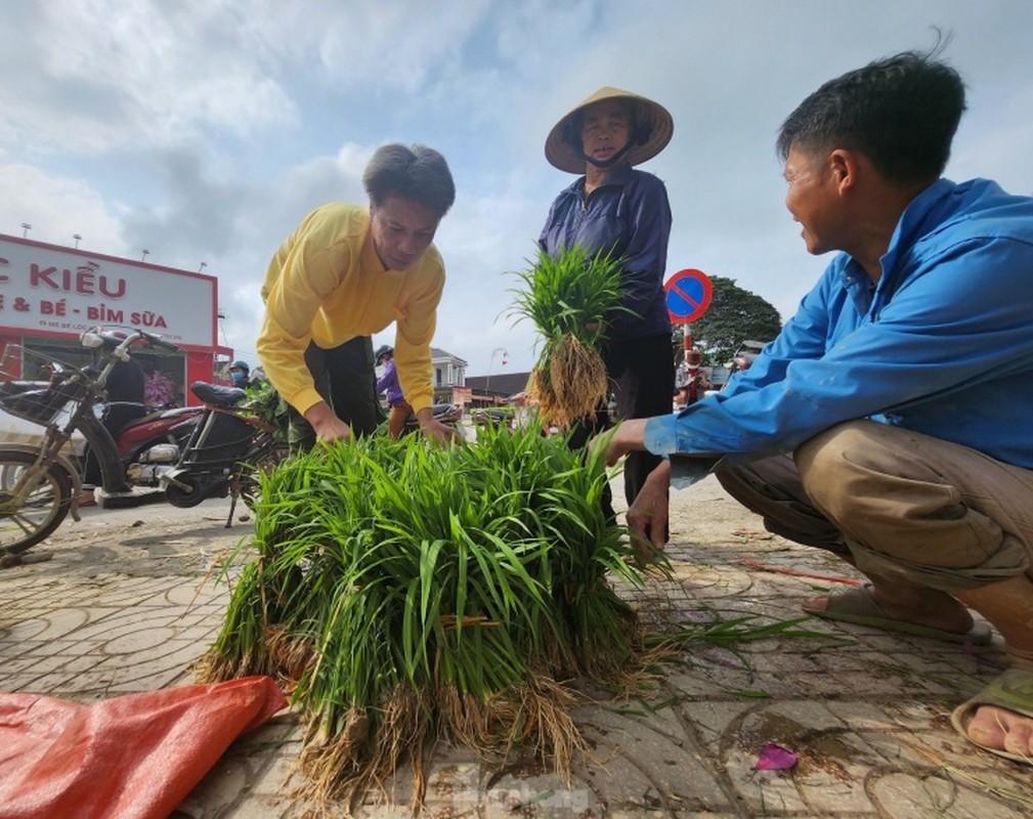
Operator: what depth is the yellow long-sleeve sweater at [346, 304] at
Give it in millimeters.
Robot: 1924
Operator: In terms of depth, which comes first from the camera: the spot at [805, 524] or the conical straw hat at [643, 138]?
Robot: spot at [805, 524]
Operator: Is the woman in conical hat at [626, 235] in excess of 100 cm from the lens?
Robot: Yep.
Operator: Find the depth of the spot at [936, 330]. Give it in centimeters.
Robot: 106.1
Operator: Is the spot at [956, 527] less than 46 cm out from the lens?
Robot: Nope.
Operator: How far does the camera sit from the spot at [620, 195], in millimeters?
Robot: 1914
